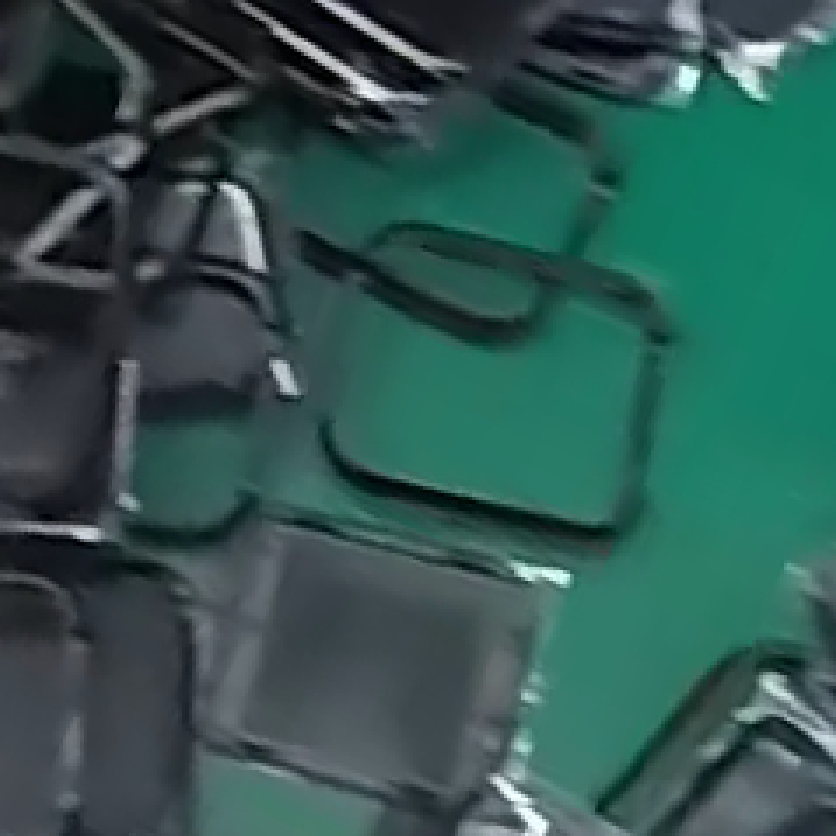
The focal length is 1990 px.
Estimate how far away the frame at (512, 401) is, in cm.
26.2
